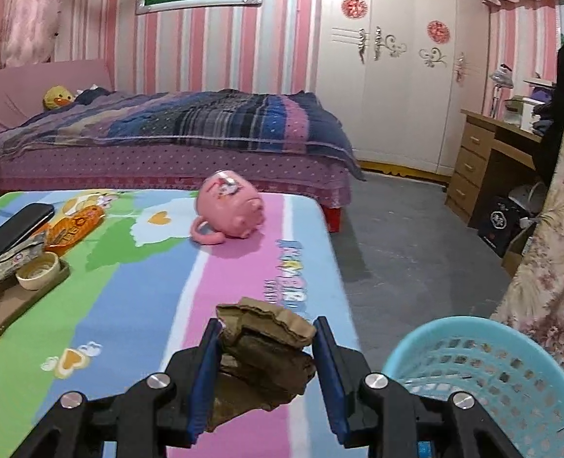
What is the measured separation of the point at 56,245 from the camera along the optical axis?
322 mm

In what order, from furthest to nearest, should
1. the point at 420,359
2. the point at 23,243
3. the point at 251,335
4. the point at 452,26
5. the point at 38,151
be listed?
the point at 452,26 → the point at 38,151 → the point at 23,243 → the point at 420,359 → the point at 251,335

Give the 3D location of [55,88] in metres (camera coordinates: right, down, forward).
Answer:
(-1.856, -1.222, 1.759)

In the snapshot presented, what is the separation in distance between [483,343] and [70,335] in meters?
0.434

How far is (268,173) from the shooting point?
1.122 metres

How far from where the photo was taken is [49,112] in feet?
5.414

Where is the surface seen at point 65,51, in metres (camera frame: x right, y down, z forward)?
(-2.018, -1.755, 1.928)

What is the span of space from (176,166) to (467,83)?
2.531 metres

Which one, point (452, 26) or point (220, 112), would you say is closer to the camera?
point (220, 112)

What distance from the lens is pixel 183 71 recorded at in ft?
8.833

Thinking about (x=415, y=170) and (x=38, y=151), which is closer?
(x=38, y=151)

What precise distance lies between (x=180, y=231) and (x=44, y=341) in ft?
0.783

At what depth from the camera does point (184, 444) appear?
0.057 metres

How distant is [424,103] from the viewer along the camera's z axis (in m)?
2.216

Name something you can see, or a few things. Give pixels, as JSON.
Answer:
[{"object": "blue basket", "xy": [507, 394]}]

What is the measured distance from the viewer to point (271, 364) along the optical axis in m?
0.105

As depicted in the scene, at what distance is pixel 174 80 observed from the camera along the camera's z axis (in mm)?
2737

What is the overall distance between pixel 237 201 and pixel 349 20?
235.4 cm
